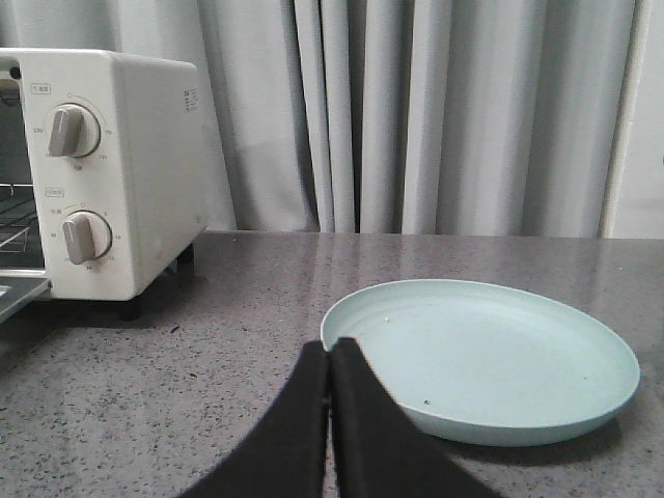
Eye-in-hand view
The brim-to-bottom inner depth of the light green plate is 1 inch.
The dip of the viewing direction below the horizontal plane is 17 deg.
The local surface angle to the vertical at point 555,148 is 1 deg.
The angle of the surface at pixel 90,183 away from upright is 1 deg.
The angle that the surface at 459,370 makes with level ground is 1 deg.
